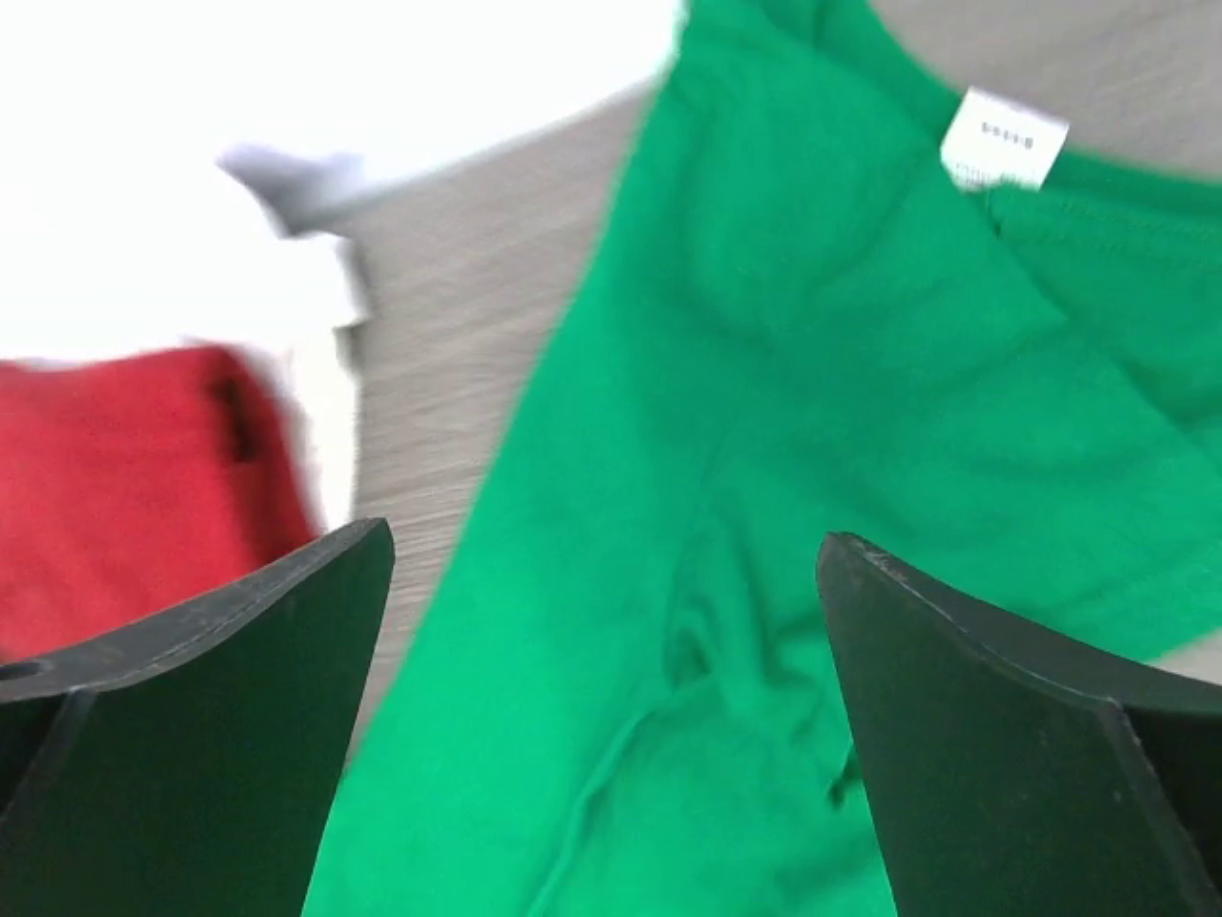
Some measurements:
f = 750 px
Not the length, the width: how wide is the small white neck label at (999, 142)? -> 32 mm
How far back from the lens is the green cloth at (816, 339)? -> 253 mm
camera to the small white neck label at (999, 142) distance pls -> 233 mm
